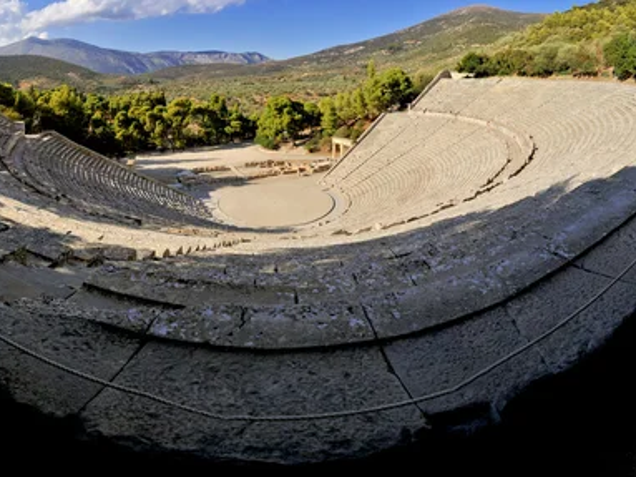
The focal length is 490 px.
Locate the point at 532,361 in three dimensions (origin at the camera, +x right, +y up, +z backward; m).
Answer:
(1.16, -0.68, -2.90)

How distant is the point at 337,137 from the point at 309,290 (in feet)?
119

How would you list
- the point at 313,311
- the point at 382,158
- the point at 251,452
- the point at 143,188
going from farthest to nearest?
the point at 382,158 > the point at 143,188 > the point at 313,311 > the point at 251,452

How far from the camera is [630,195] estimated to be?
22.6ft

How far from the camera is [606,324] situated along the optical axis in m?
3.31

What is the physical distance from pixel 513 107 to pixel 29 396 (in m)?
32.1

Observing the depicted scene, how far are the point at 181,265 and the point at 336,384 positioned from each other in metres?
3.99

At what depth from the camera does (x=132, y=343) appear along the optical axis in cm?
291

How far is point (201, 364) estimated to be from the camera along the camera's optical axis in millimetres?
2759

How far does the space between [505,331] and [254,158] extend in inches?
1465

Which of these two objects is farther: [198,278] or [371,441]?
[198,278]

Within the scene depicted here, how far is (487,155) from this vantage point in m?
23.4

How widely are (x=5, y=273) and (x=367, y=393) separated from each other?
4266 millimetres

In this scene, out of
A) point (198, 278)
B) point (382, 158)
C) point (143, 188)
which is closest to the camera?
point (198, 278)

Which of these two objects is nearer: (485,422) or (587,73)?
(485,422)

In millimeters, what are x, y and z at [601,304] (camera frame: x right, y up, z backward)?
(1893, -449, -3625)

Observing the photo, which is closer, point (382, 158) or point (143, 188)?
point (143, 188)

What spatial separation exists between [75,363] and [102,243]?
204 inches

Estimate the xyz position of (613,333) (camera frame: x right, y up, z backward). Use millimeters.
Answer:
(1738, -564, -3207)

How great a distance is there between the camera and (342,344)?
302 centimetres

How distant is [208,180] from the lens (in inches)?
1212

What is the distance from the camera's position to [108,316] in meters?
3.17

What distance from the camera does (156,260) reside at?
21.5ft
